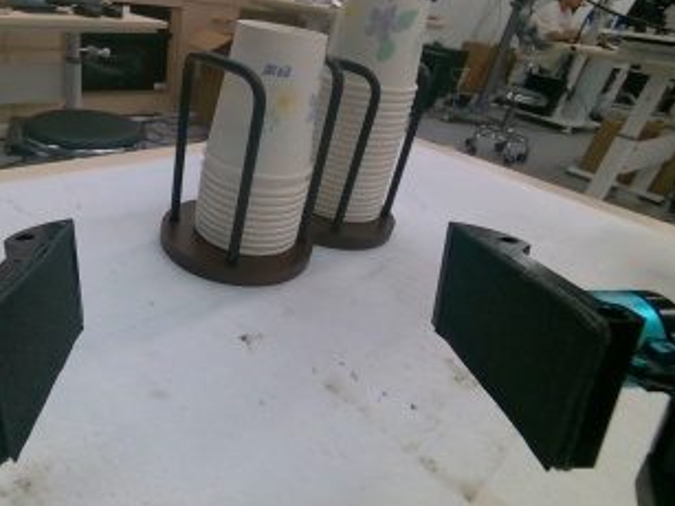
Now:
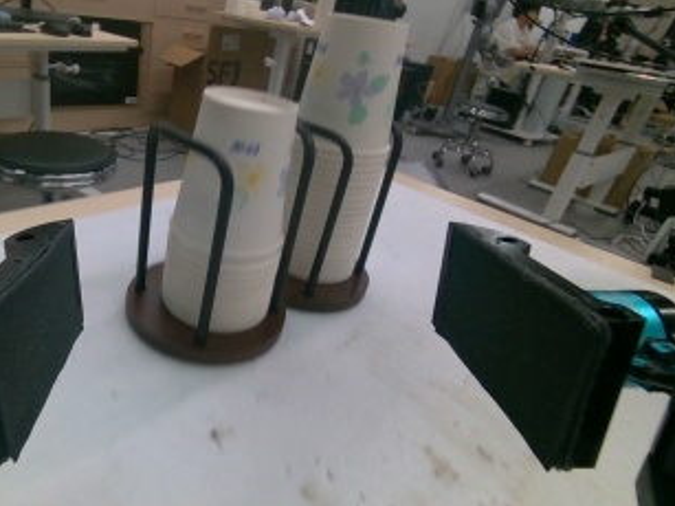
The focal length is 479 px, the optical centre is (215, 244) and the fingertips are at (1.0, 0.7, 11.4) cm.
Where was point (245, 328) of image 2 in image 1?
[274, 253]
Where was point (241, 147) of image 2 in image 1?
[272, 70]
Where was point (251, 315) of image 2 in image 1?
[280, 240]
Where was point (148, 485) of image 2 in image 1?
[184, 371]
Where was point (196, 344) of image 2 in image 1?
[228, 264]
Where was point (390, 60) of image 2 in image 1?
out of view
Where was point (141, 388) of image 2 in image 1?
[176, 299]
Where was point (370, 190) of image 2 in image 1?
[397, 128]
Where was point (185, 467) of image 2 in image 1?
[218, 360]
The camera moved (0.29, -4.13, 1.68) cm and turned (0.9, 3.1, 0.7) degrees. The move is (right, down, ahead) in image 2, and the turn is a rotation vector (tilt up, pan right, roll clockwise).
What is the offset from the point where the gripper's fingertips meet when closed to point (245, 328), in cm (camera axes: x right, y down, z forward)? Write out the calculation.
Same point in image 1: (274, 253)
Lens distortion: small
Without the rotation = (274, 253) rotated by (-0.9, -3.1, -0.7) degrees = (248, 260)
Disparity in y = 260 - 328 = -68 px
Pixels from centre = 260 - 244 = 16 px
Depth = (focal length × move down - pixels from centre × move ahead) / disparity = (479 × (-4.13) - 16 × 1.68) / (-68) = (-1978.27 - 26.88) / (-68) = -2005.15 / (-68) = 29.5 cm
Right of the camera = (x - centre x) × depth / focal length = (245 - 215) × 29.5 / 479 = 1.8 cm
Down from the camera = (y - centre y) × depth / focal length = (328 - 244) × 29.5 / 479 = 5.2 cm
From the fingertips = (right, down, depth) - fingertips = (1.8, 5.2, 29.5) - (1.0, 0.7, 11.4) = (0.8, 4.5, 18.1) cm
Between the fingers? no
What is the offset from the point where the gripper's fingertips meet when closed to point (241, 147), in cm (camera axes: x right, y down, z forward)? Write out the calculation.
Same point in image 1: (272, 70)
Lens distortion: small
Without the rotation = (272, 70) rotated by (-0.9, -3.1, -0.7) degrees = (244, 79)
Disparity in y = 79 - 147 = -68 px
Pixels from centre = 79 - 244 = -165 px
Depth = (focal length × move down - pixels from centre × move ahead) / disparity = (479 × (-4.13) - (-165) × 1.68) / (-68) = (-1978.27 - (-277.2)) / (-68) = -1701.07 / (-68) = 25.0 cm
Right of the camera = (x - centre x) × depth / focal length = (241 - 215) × 25.0 / 479 = 1.4 cm
Down from the camera = (y - centre y) × depth / focal length = (147 - 244) × 25.0 / 479 = -5.1 cm
From the fingertips = (right, down, depth) - fingertips = (1.4, -5.1, 25.0) - (1.0, 0.7, 11.4) = (0.4, -5.8, 13.6) cm
Between the fingers? no
